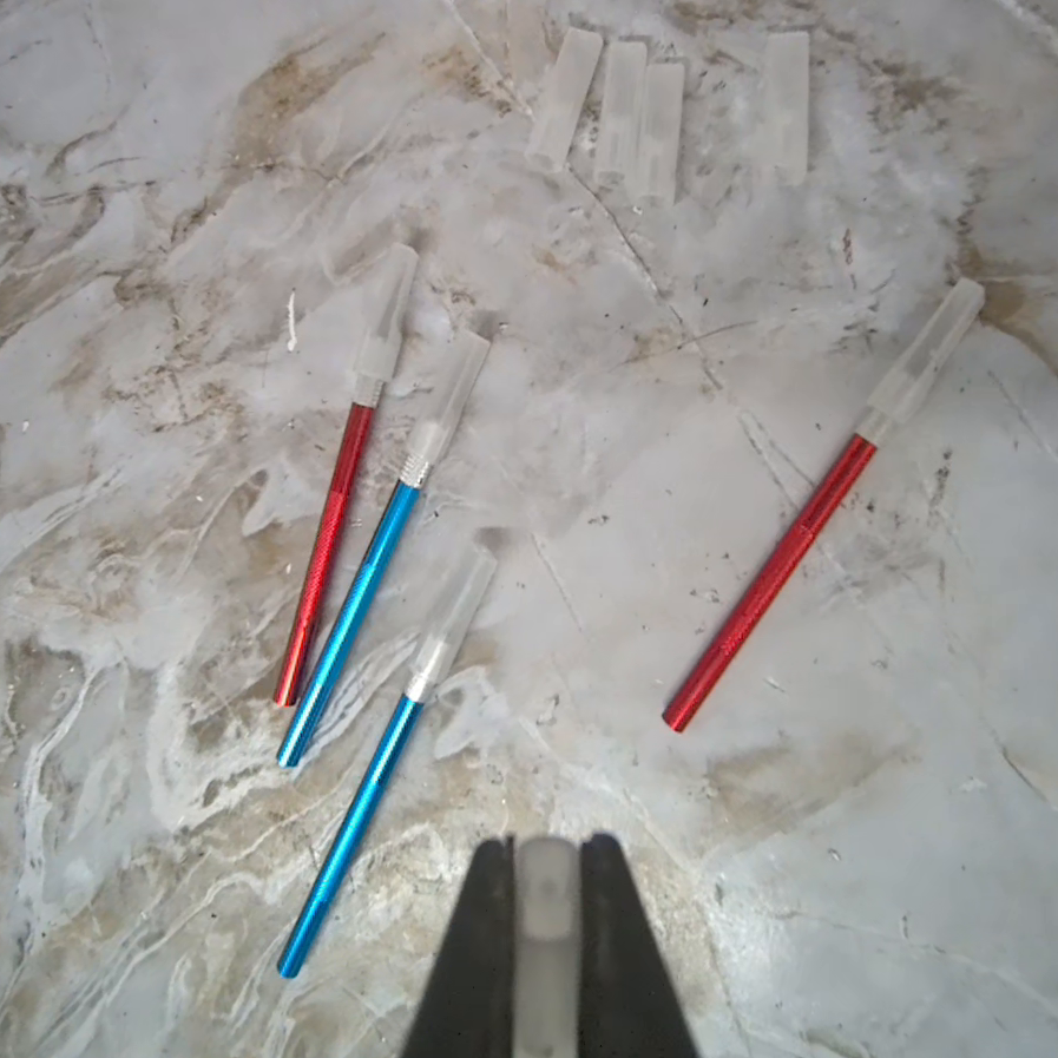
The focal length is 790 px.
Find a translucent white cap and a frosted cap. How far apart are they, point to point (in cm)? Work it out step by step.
Translucent white cap: pixel (907, 382), depth ≈ 21.6 cm
Frosted cap: pixel (459, 598), depth ≈ 23.7 cm
Gap across the image ≈ 13.8 cm
Depth gap = 23.7 - 21.6 = 2.1 cm
Total distance = √(gap across the image² + depth gap²) = √(13.8² + 2.1²) = 14.0 cm
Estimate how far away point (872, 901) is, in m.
0.220
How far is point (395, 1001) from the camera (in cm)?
24.8
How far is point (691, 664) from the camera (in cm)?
23.3
